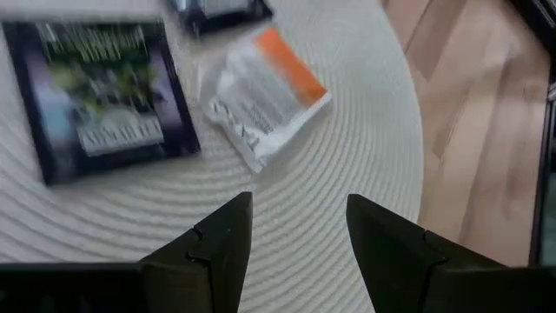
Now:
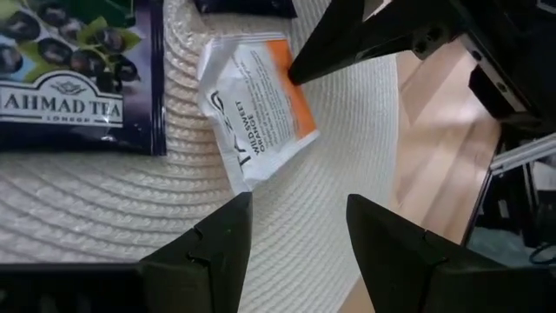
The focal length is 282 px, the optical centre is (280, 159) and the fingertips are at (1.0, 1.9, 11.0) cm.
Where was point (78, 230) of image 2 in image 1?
[156, 224]
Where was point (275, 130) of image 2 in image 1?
[278, 110]
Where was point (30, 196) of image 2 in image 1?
[118, 204]
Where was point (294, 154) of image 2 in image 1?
[305, 121]
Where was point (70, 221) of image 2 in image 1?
[149, 218]
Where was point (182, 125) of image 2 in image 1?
[208, 127]
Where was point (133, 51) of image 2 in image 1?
[155, 81]
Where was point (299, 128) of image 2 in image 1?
[305, 98]
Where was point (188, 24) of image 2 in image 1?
[189, 50]
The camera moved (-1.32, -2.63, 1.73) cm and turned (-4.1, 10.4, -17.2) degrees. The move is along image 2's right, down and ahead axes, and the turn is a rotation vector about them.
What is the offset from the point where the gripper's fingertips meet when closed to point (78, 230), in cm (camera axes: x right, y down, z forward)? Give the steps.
Same point in image 1: (156, 224)
Lens distortion: small
Without the rotation = (156, 224) rotated by (4.1, -10.4, 17.2) degrees = (78, 158)
Shift in y = 158 - 230 = -72 px
Pixels from centre = 158 - 159 = -1 px
Depth = (focal length * move down - pixels from centre * move ahead) / shift = (282 * (-2.63) - (-1) * 1.73) / (-72) = (-741.66 - (-1.73)) / (-72) = -739.93 / (-72) = 10.3 cm
Right of the camera: about -7.5 cm
Down from the camera: about 2.7 cm
Offset = (right, down, depth) - fingertips = (-7.5, 2.7, 10.3) - (1.0, 1.9, 11.0) = (-8.5, 0.8, -0.7) cm
Between the fingers? no
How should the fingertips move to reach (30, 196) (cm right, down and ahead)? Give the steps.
Same point in image 1: (118, 204)
Lens distortion: small
Without the rotation = (118, 204) rotated by (4.1, -10.4, 17.2) degrees = (38, 124)
Shift in y = 124 - 196 = -72 px
Pixels from centre = 124 - 159 = -35 px
Depth = (focal length * move down - pixels from centre * move ahead) / shift = (282 * (-2.63) - (-35) * 1.73) / (-72) = (-741.66 - (-60.55)) / (-72) = -681.11 / (-72) = 9.5 cm
Right of the camera = (x - centre x) * depth / focal length = (30 - 280) * 9.5 / 282 = -8.4 cm
Down from the camera = (y - centre y) * depth / focal length = (196 - 159) * 9.5 / 282 = 1.2 cm
Offset = (right, down, depth) - fingertips = (-8.4, 1.2, 9.5) - (1.0, 1.9, 11.0) = (-9.4, -0.7, -1.5) cm
Between the fingers? no
